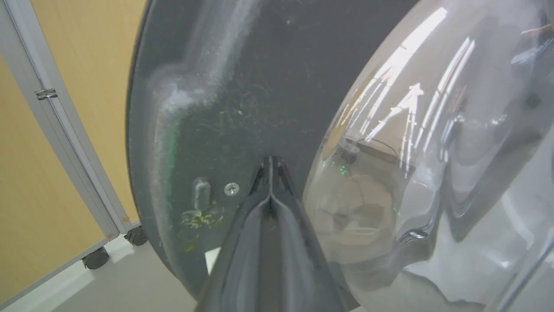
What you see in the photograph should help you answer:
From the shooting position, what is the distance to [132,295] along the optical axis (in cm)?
52.5

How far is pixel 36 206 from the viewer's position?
1.402 ft
